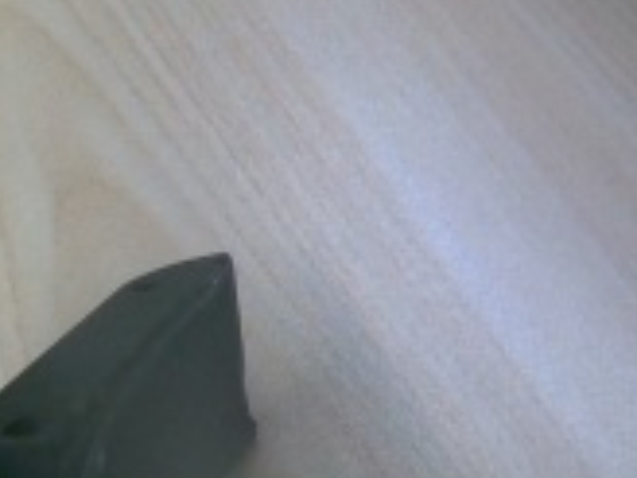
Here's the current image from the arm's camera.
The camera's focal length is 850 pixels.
- nearer the camera? the spot at (200, 324) or the spot at (304, 176)
- the spot at (200, 324)
- Which of these two is further from the camera: the spot at (180, 17), the spot at (549, 297)?
- the spot at (180, 17)
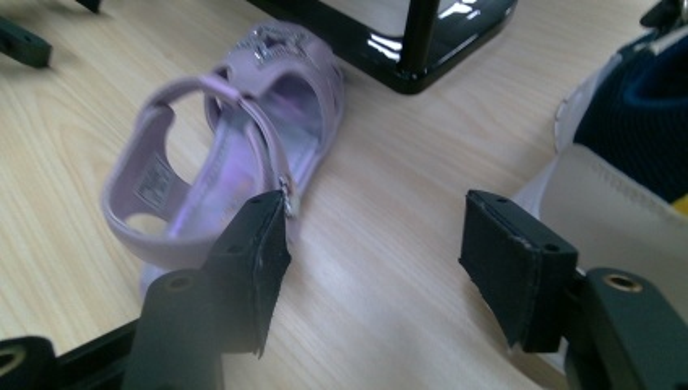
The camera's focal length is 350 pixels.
- nearer the camera? the spot at (614, 39) or the spot at (489, 199)
- the spot at (489, 199)
- Which of these two is further from the camera: the spot at (94, 225), the spot at (279, 153)?
- the spot at (94, 225)
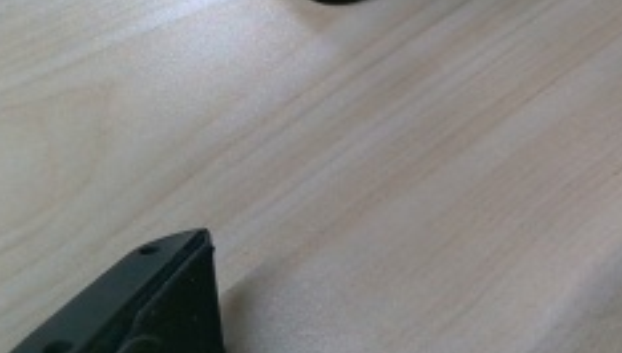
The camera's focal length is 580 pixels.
- Which of these two is further from the camera: the spot at (341, 266), the spot at (400, 9)?
- the spot at (400, 9)
